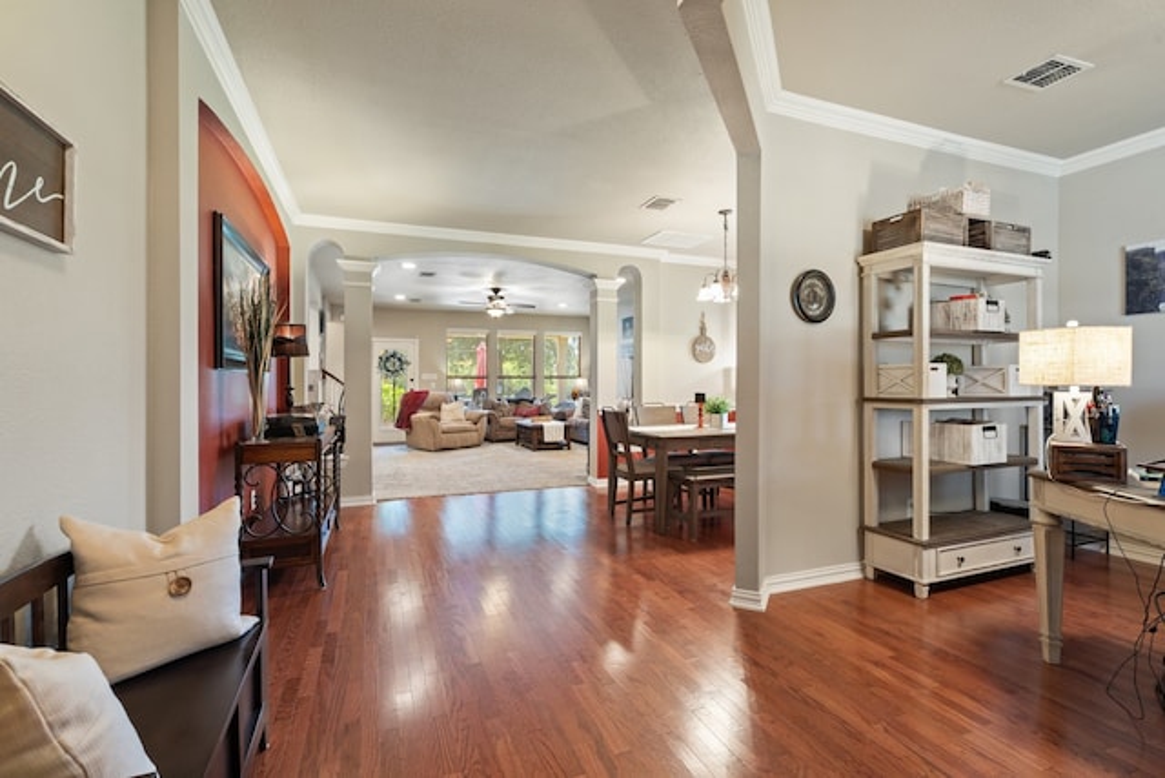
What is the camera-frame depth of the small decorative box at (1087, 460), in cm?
213.5
